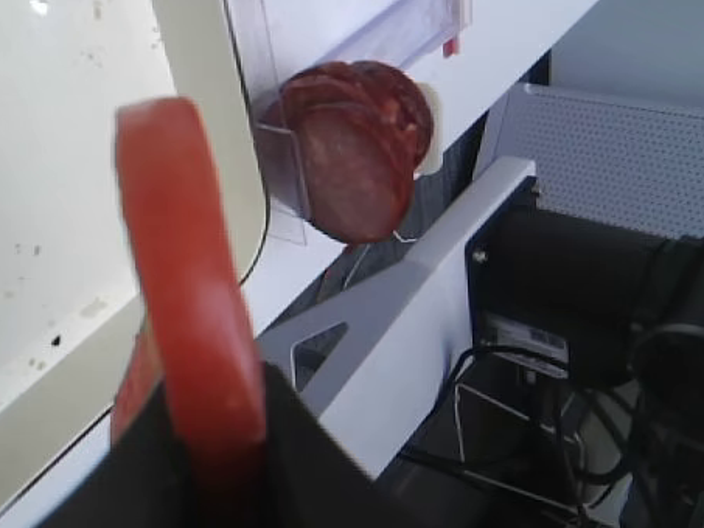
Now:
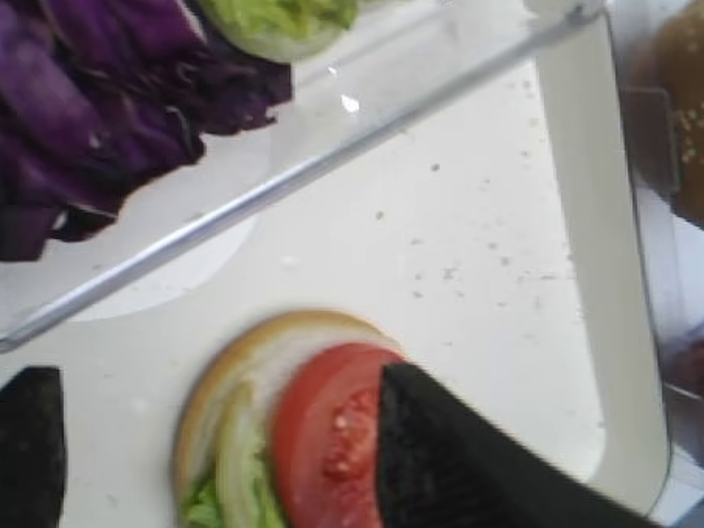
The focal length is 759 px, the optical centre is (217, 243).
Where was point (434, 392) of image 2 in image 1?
on the gripper
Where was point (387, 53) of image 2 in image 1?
out of view
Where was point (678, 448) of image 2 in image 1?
[276, 202]
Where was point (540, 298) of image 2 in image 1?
[99, 4]
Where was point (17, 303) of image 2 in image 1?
out of view
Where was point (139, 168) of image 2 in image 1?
out of view
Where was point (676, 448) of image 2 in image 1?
[274, 202]
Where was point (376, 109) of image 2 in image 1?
out of view
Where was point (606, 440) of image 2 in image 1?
hidden
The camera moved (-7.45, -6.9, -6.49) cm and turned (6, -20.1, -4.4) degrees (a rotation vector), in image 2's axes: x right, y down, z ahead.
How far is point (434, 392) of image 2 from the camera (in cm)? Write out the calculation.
Match in image 1: it moves with the camera, so can't triangulate
Depth ~ 10.5 cm
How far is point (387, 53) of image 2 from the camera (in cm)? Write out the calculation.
Match in image 1: out of view, so can't triangulate
Depth ~ 24.1 cm
